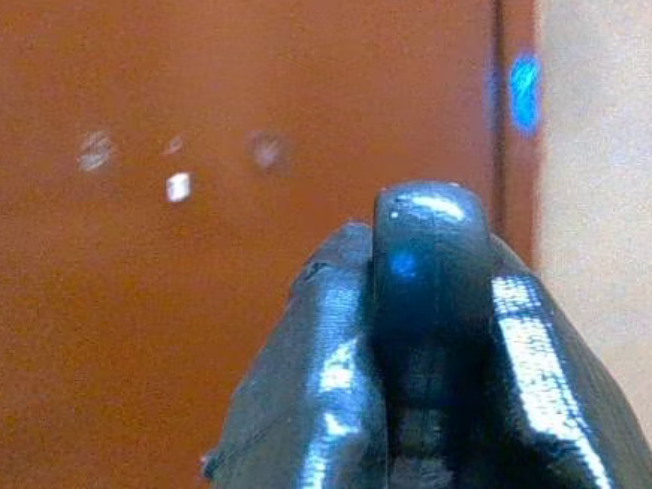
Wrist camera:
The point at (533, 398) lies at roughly 61 millimetres from the camera.
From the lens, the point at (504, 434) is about 61 millimetres away.
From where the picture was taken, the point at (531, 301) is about 71 millimetres away.
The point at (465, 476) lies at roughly 71 millimetres from the camera.
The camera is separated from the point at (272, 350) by 68 millimetres.
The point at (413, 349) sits 67 millimetres from the camera.
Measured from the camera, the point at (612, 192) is 601 millimetres away.
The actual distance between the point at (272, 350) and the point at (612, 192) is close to 614 millimetres.
